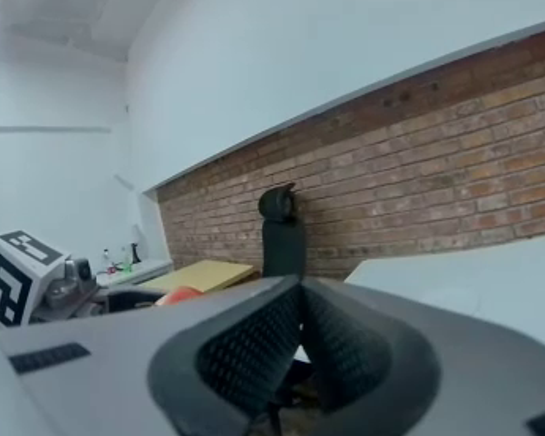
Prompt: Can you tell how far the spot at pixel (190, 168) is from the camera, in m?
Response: It's roughly 1.555 meters from the lens.

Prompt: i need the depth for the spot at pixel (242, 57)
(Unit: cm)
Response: Its depth is about 103.2 centimeters.

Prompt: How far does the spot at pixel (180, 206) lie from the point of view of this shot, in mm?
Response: Looks like 2001 millimeters.

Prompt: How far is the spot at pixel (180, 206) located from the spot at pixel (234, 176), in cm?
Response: That's roughly 78.3 centimeters.

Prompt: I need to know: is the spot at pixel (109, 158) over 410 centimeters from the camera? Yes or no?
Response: no

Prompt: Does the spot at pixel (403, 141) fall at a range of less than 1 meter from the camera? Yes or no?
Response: yes

